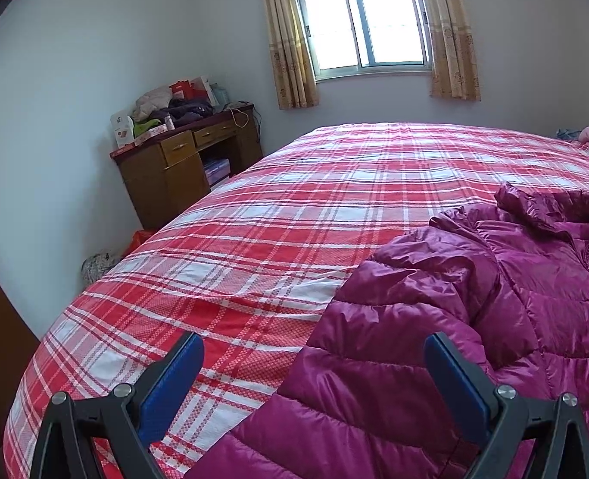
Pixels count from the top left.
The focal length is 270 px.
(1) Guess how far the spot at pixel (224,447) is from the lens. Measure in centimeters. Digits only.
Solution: 12.4
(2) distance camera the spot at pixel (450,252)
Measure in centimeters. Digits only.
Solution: 19.6
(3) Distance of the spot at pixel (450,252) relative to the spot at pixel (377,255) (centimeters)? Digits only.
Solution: 6.7
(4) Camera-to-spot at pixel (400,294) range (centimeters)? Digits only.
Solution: 17.4
